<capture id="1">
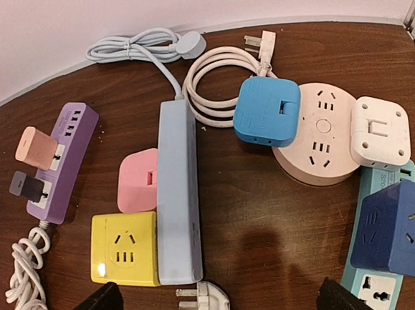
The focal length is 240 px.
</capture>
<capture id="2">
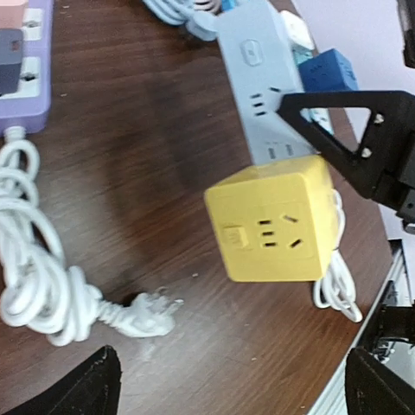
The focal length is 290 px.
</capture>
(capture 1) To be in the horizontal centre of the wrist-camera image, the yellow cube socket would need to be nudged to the right.
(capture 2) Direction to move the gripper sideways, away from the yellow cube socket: left.
